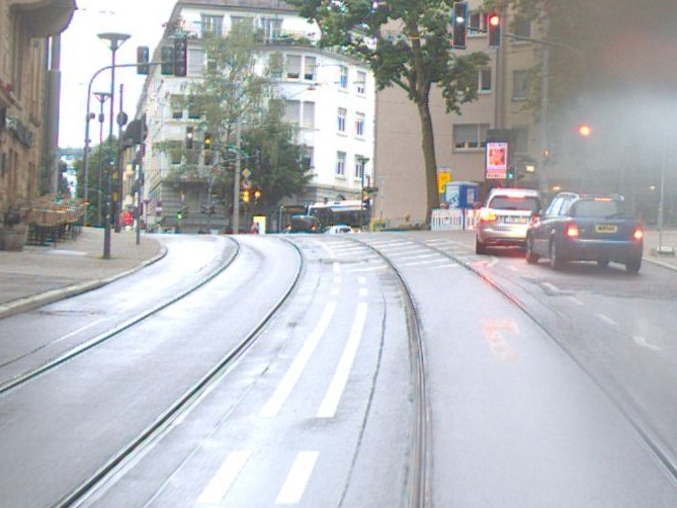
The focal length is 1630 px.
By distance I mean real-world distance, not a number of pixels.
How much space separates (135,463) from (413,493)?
1.81 metres

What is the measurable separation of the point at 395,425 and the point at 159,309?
9.76 m

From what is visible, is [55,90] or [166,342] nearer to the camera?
[166,342]

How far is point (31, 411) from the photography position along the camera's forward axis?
37.3 feet

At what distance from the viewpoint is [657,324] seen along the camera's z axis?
735 inches

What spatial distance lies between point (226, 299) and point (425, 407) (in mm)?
10928

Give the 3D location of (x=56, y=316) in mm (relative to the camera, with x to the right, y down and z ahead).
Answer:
(-3055, 645, 18396)

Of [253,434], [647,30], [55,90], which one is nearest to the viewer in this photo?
[253,434]

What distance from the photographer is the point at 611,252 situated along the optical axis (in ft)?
101

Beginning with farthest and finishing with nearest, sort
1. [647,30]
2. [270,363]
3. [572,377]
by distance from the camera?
[647,30]
[270,363]
[572,377]

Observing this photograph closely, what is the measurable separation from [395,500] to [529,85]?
7054 cm

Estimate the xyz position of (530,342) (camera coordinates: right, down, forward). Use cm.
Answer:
(187, 82, 1586)

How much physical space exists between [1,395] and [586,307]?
10220 mm

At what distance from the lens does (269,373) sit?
13400mm

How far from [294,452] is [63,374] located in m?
4.43

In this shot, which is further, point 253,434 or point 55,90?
point 55,90

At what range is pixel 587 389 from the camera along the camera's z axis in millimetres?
12396

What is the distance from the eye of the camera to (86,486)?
8.50 metres

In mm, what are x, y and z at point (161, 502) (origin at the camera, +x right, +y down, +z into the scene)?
(-844, 1143, 8125)

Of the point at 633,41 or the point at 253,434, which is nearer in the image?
the point at 253,434

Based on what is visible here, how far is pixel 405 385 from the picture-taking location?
12.7m

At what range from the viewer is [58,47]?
4558 centimetres

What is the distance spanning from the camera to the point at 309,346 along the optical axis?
15.6m
